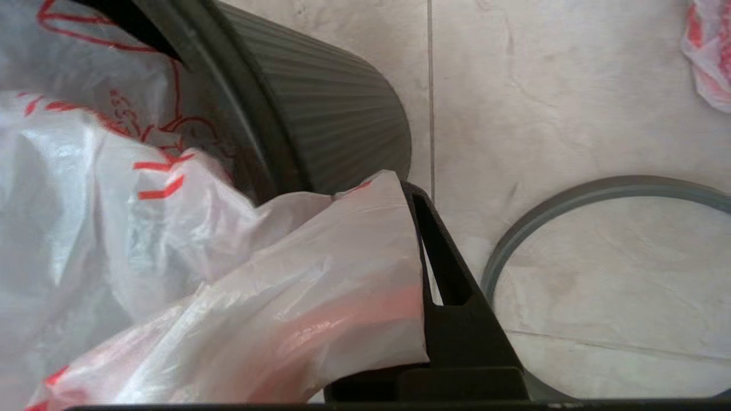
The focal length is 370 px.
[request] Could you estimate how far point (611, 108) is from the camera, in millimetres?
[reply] About 262 mm.
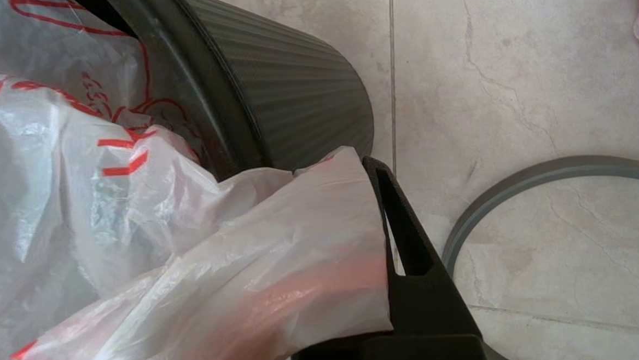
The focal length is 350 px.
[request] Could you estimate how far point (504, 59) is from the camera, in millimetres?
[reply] About 281 mm.
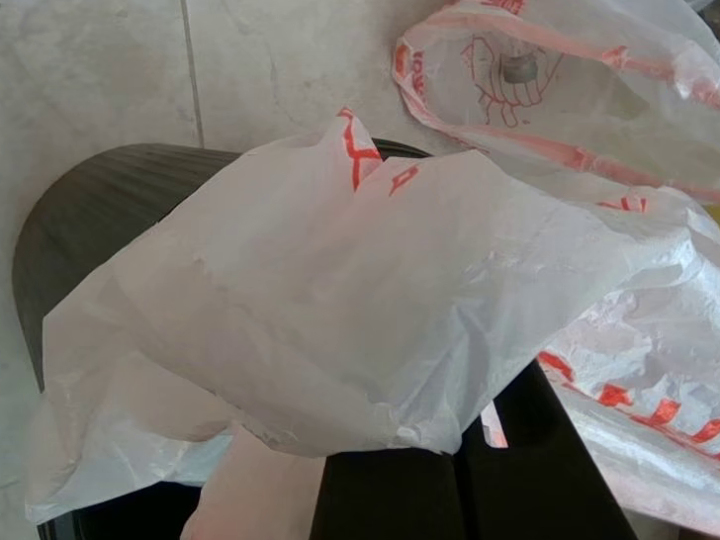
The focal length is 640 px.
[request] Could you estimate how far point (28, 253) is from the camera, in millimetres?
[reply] About 412 mm.
